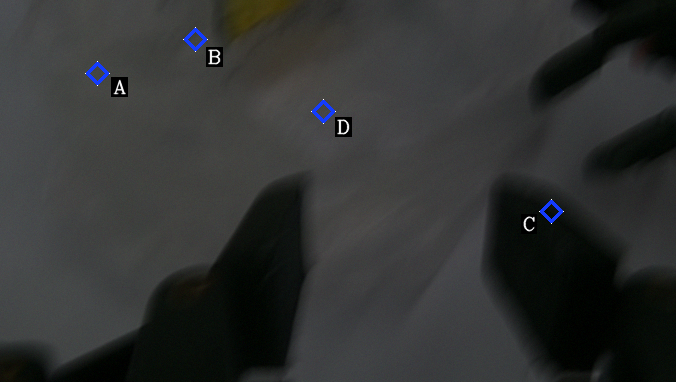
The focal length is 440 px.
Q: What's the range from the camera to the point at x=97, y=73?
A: About 6.8 inches from the camera.
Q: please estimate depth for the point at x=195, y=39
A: I'd estimate 10.3 inches.
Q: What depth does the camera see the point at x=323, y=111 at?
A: The camera is 11.0 inches from the point at x=323, y=111.
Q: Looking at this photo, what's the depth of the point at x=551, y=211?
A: The depth is 3.3 inches.
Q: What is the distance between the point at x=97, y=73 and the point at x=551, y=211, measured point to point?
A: ~6.6 inches
